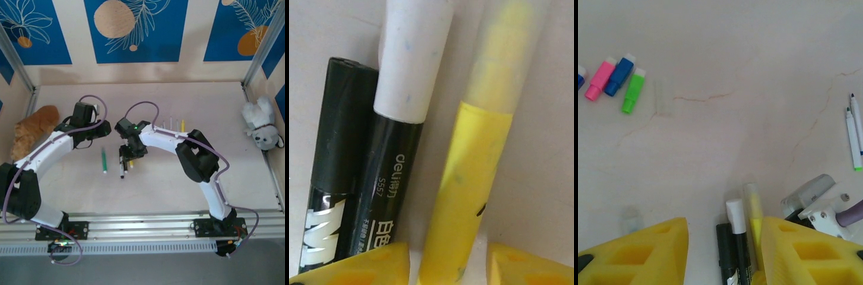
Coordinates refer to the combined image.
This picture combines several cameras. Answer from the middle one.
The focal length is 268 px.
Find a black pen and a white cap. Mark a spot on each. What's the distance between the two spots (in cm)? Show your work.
Black pen: pixel (337, 153), depth ≈ 7.6 cm
White cap: pixel (413, 51), depth ≈ 6.5 cm
Gap in the image plane ≈ 3.3 cm
Depth gap = 7.6 − 6.5 = 1.1 cm
Straight-line distance = √(gap in the image plane² + depth gap²) = √(3.3² + 1.1²) = 3.5 cm
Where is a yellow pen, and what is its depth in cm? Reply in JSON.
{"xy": [469, 173], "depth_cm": 7.2}
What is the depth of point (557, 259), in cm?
8.9
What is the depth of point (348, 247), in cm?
8.9
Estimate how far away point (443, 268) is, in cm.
8.2
